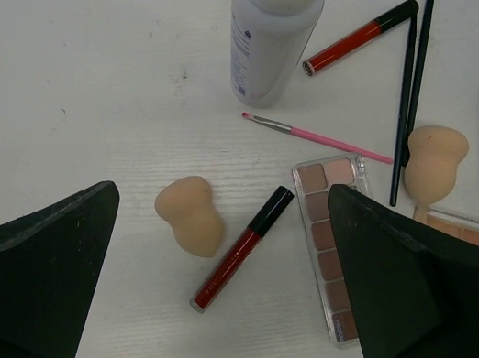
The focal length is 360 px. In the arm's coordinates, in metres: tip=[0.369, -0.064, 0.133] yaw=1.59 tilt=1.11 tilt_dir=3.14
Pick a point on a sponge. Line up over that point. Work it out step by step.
Sponge: pixel (189, 216)
Going straight down, the gripper lands at: (222, 208)
Gap right in the image ~ -0.021 m
Gap up in the image ~ -0.007 m
Image right, in the arm's axes = (cos(yaw), sin(yaw)) = (cos(1.59), sin(1.59)) = (-0.019, 1.000)
Image up, in the arm's axes = (-sin(yaw), cos(yaw)) = (-1.000, -0.019)
Move = gap right * image right + gap up * image up = -0.021 * (-0.019, 1.000) + (-0.007) * (-1.000, -0.019) = (0.007, -0.021) m
New position = tip + move = (0.369, -0.064) + (0.007, -0.021) = (0.376, -0.085) m
Length of the move = sqrt(0.007**2 + (-0.021)**2) = 0.022 m
Lined up to begin with (within 0.02 m)? 0.022 >= 0.02, so no
